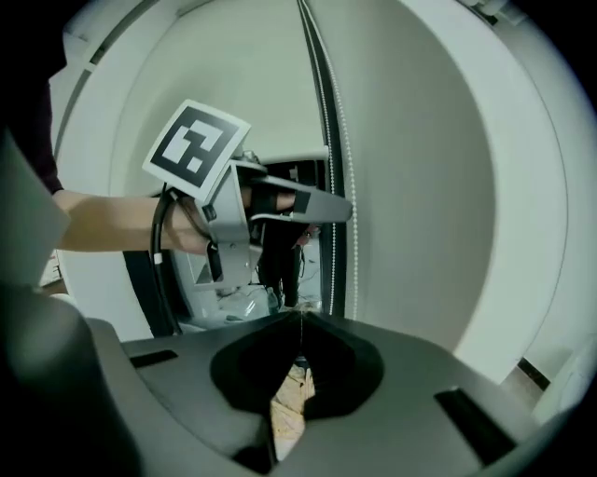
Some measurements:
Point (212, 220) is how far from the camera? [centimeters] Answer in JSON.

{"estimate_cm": 11.0}

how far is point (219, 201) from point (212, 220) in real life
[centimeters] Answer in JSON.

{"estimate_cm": 1.8}

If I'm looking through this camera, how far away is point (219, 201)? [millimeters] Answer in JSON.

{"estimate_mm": 108}

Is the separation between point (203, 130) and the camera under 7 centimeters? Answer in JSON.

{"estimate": false}

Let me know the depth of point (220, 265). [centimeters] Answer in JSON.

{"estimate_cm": 13.2}

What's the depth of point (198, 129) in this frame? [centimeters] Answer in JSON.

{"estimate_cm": 9.0}

